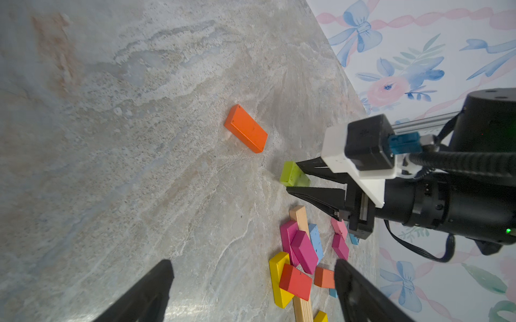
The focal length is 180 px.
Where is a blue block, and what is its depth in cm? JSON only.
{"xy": [312, 227], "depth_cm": 32.8}
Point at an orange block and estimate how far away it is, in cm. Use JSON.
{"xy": [240, 124], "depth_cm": 22.2}
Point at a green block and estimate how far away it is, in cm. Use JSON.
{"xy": [294, 178], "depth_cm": 24.9}
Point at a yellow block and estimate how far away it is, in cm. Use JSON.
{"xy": [283, 296], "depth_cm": 24.8}
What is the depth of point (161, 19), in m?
0.182
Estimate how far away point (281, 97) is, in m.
0.316
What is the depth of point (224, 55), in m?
0.234
